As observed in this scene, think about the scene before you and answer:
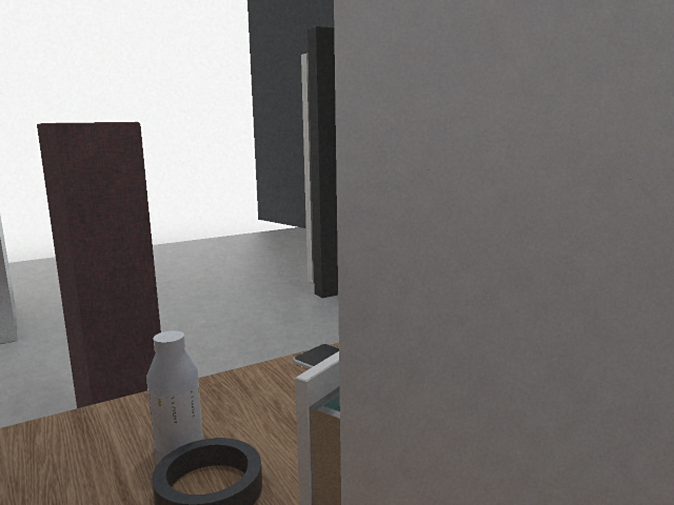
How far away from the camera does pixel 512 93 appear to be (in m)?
0.27

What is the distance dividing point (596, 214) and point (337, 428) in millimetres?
257

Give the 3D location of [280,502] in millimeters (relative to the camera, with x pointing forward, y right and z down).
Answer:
(503, -52, 232)

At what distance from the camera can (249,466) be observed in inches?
20.35

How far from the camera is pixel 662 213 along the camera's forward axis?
0.24m

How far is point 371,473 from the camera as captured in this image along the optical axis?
374 millimetres

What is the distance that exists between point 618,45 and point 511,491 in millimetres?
243

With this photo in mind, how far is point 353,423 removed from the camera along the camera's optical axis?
374mm

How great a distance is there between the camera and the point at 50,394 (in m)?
2.10

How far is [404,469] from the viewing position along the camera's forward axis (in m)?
0.36

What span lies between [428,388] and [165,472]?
305mm

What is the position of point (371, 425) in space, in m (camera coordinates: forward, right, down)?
(0.365, 0.023, 0.117)

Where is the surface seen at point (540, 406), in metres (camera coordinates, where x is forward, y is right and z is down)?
(0.293, 0.110, 0.084)

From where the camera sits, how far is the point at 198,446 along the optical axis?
55.0 centimetres

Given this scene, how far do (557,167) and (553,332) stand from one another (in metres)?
0.09

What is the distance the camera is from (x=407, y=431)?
349 mm

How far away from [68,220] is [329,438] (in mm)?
906
